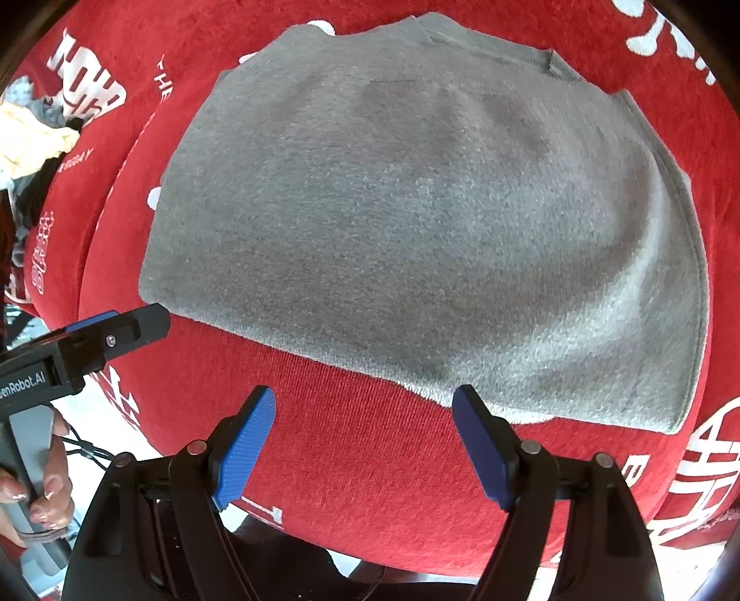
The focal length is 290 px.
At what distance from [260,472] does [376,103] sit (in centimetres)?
25.9

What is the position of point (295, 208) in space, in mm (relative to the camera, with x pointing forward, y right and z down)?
(145, -38, -58)

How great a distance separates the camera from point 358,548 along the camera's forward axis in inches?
6.56

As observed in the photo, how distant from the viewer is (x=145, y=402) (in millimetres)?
203

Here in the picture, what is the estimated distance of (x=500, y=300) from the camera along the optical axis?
4.80 inches

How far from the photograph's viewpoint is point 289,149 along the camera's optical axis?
14.3 cm

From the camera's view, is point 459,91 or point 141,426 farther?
point 141,426

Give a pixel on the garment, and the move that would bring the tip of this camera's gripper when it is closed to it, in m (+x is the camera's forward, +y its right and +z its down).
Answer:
[426,222], offset (0.002, 0.029, -0.082)

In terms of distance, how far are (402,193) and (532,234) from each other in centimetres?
6.9

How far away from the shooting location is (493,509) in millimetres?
134

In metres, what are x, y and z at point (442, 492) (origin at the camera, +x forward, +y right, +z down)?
(0.140, 0.047, 0.106)

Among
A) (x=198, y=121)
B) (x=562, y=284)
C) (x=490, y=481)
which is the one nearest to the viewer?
(x=490, y=481)

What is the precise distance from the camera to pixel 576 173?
0.112m

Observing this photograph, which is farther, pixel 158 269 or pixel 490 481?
pixel 158 269

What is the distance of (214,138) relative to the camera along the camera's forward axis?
157mm

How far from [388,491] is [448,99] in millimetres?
241

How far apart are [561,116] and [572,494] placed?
8.08 inches

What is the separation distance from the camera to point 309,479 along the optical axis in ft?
0.538
